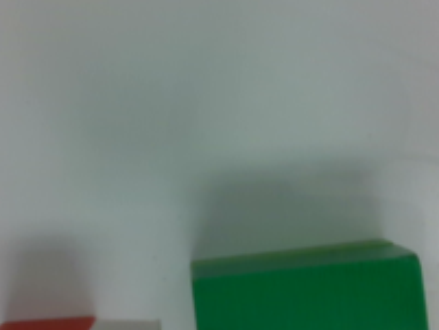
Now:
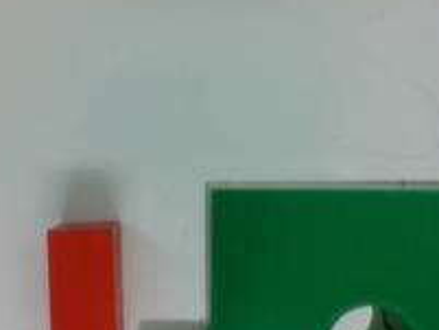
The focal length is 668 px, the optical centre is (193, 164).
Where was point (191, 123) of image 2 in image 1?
[204, 162]
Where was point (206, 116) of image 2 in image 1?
[228, 152]
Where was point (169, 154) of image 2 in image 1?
[171, 210]
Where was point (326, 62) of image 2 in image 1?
[413, 65]
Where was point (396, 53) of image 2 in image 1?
out of view
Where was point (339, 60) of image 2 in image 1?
[433, 61]
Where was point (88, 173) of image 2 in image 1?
[45, 243]
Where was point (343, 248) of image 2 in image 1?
moved
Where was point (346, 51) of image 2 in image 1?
out of view
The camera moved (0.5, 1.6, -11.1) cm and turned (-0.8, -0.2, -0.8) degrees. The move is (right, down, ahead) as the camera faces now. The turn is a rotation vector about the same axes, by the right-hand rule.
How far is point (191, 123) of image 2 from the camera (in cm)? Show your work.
In image 1: (204, 162)
Lens distortion: small
Corrected for the turn = (204, 162) rotated by (0.8, 0.2, 0.8) degrees = (206, 153)
Parallax in y = 153 - 123 = 30 px
Pixels from centre = 153 - 164 = -11 px
Depth = (focal length × move down - pixels from centre × move ahead) / parallax = (668 × 1.6 - (-11) × (-11.1)) / 30 = (1068.8 - 122.1) / 30 = 946.7 / 30 = 31.6 cm
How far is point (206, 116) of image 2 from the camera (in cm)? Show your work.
In image 1: (228, 152)
Lens distortion: small
Corrected for the turn = (228, 152) rotated by (0.8, 0.2, 0.8) degrees = (231, 143)
Parallax in y = 143 - 116 = 27 px
Pixels from centre = 143 - 164 = -21 px
Depth = (focal length × move down - pixels from centre × move ahead) / parallax = (668 × 1.6 - (-21) × (-11.1)) / 27 = (1068.8 - 233.1) / 27 = 835.7 / 27 = 31.0 cm
